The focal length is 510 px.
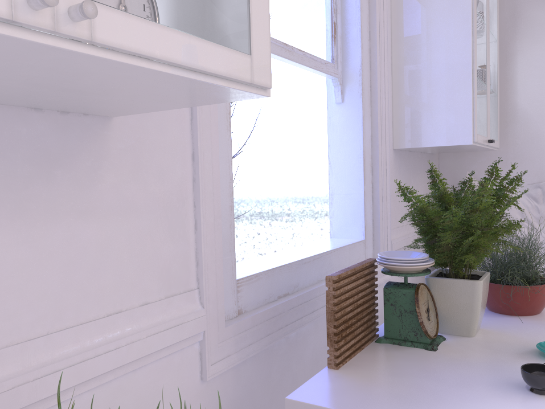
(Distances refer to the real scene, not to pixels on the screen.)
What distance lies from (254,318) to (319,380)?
0.36m

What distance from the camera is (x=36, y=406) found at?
2.94ft

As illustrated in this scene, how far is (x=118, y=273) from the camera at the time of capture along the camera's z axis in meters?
1.07

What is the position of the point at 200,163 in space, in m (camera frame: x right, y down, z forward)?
(-0.18, -0.10, 1.26)

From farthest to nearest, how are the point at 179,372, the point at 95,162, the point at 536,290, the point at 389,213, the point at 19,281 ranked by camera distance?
the point at 389,213, the point at 536,290, the point at 179,372, the point at 95,162, the point at 19,281

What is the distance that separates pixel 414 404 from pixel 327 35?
169cm

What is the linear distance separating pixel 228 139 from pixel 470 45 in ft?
4.91

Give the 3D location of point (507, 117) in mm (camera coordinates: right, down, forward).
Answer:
(1471, -546, 3144)

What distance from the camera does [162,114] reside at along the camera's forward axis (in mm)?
1177

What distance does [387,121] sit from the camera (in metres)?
2.47

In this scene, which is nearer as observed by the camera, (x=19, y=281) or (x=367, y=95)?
(x=19, y=281)

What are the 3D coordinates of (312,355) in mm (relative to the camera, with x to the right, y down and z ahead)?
(147, 548, 1824)

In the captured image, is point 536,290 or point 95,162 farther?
point 536,290

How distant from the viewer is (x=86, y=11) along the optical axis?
0.50 metres

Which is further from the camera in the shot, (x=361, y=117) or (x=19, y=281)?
(x=361, y=117)

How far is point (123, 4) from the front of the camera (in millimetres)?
568

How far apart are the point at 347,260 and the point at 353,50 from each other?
96 centimetres

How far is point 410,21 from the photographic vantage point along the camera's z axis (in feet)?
8.19

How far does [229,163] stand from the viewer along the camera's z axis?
4.77 ft

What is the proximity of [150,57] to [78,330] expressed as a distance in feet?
1.98

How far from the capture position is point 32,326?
2.96 ft

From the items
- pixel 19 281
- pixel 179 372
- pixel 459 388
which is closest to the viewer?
pixel 19 281

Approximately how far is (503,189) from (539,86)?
1.92 m
